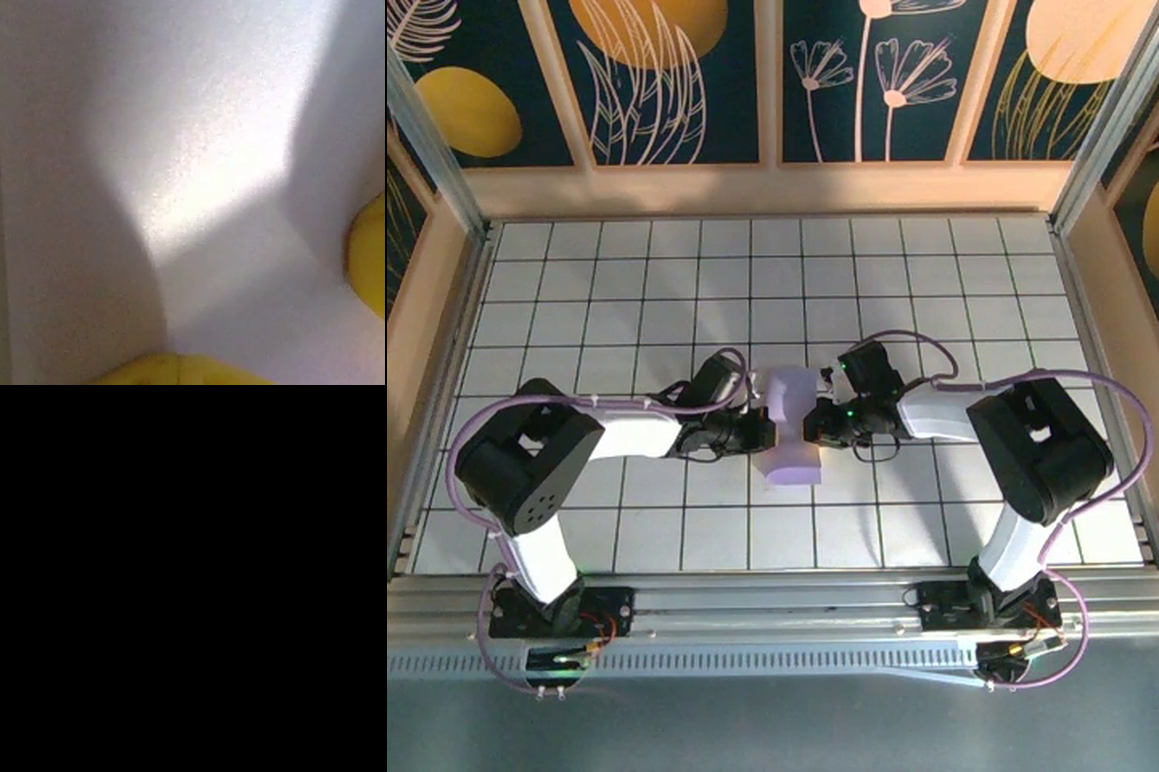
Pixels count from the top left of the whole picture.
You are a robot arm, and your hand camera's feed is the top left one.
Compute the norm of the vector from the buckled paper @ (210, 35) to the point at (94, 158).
About 0.027 meters.
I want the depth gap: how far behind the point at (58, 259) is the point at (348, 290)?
About 0.044 meters.
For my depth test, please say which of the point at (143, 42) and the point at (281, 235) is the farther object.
The point at (281, 235).
